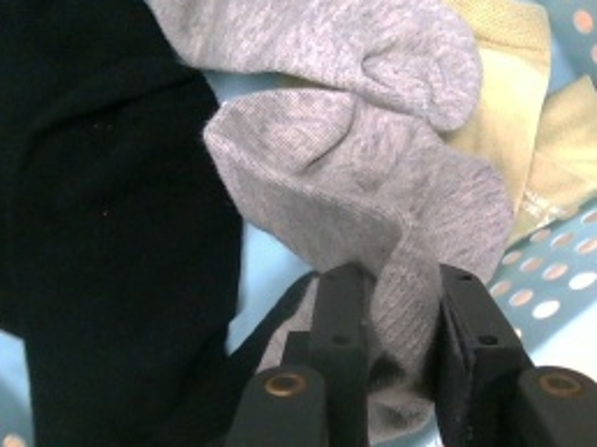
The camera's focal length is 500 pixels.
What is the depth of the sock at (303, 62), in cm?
18.0
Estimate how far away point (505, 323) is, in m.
0.084
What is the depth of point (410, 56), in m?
0.178
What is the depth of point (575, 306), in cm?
15.1
